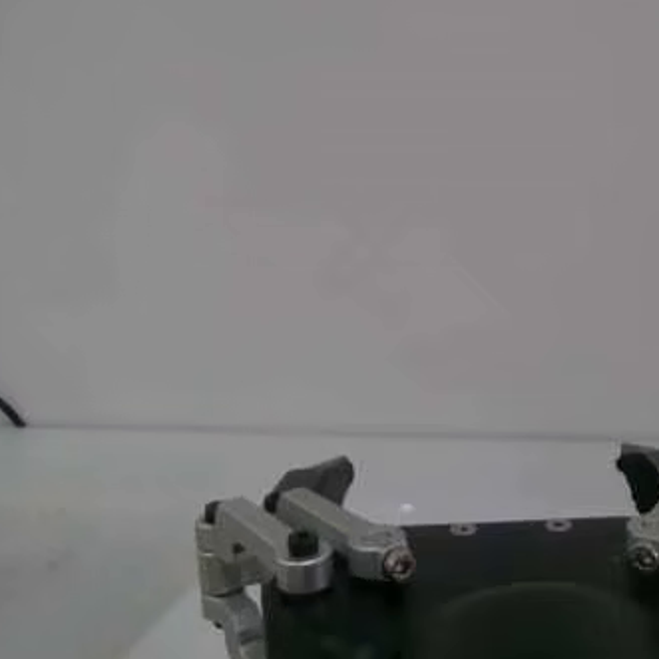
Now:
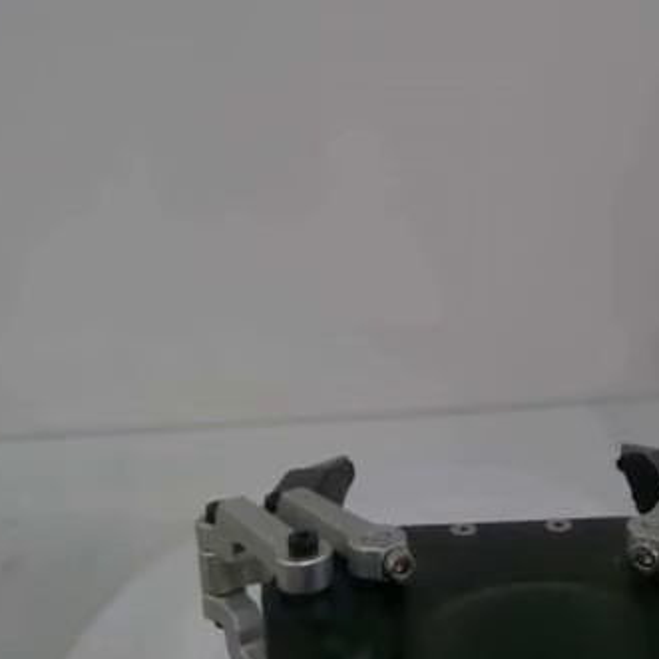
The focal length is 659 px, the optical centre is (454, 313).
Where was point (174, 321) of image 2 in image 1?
[242, 318]
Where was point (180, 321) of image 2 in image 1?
[248, 319]
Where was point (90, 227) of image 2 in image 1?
[167, 215]
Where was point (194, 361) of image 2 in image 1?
[259, 362]
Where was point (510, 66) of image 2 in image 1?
[619, 71]
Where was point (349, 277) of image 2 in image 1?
[428, 286]
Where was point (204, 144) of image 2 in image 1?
[289, 136]
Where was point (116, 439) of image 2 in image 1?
[173, 436]
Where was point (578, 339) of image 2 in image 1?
out of view
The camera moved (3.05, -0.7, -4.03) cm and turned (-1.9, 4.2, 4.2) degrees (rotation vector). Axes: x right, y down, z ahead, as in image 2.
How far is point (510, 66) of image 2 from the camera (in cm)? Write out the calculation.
Match in image 1: (619, 71)
Lens distortion: small
Without the rotation = (619, 71) rotated by (1.9, -4.2, -4.2) degrees = (552, 40)
Shift in x = 552 - 510 = 42 px
Pixels from centre = 552 - 454 = 98 px
Depth = (focal length · move right - pixels from centre · move ahead) / shift = (659 · 3.05 - 98 · (-4.03)) / 42 = (2009.95 - (-394.94)) / 42 = 2404.89 / 42 = 57.3 cm
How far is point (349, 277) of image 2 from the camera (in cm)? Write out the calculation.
Match in image 1: (428, 286)
Lens distortion: small
Without the rotation = (428, 286) rotated by (1.9, -4.2, -4.2) degrees = (377, 268)
Shift in x = 377 - 349 = 28 px
Pixels from centre = 377 - 454 = -77 px
Depth = (focal length · move right - pixels from centre · move ahead) / shift = (659 · 3.05 - (-77) · (-4.03)) / 28 = (2009.95 - 310.31) / 28 = 1699.64 / 28 = 60.7 cm
